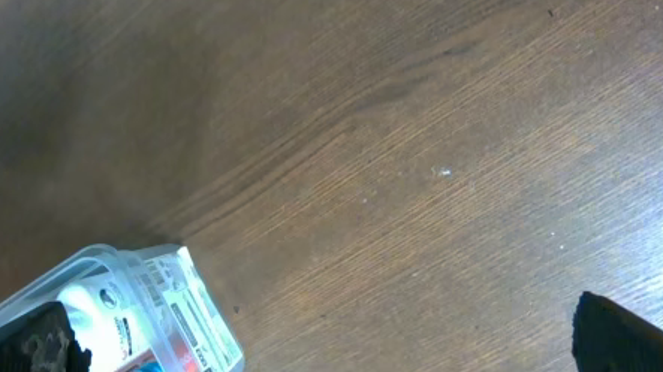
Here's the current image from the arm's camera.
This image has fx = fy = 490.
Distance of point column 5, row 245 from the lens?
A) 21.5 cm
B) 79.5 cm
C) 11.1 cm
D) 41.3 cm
D)

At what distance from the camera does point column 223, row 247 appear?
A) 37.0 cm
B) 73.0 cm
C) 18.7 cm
A)

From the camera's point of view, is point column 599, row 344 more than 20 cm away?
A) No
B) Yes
A)

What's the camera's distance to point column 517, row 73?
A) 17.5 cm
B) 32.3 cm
B)

